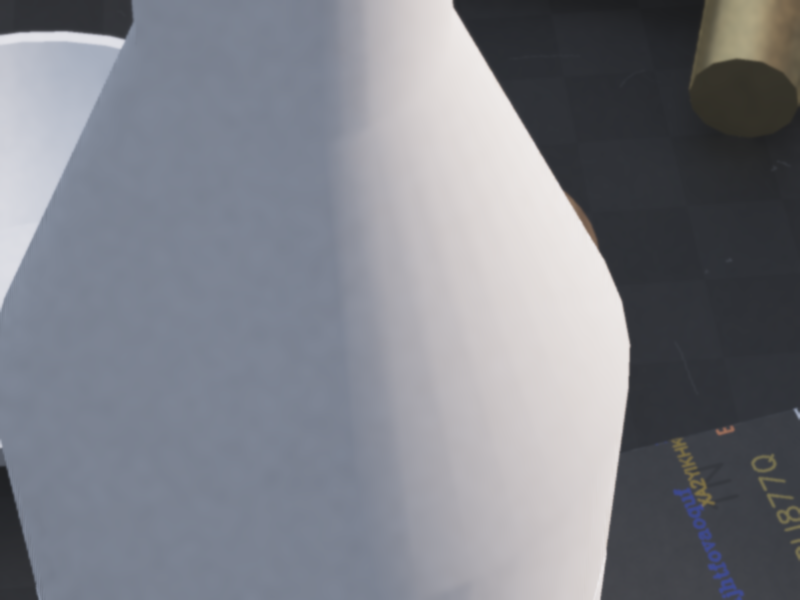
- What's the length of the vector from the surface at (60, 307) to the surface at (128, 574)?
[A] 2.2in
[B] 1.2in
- B
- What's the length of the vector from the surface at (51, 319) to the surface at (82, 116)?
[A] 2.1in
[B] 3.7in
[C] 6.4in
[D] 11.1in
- D
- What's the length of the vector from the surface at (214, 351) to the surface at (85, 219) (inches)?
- 0.8in
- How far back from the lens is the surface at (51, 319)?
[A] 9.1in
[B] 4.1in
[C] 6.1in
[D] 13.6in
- A
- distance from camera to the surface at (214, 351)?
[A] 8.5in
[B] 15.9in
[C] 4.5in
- A
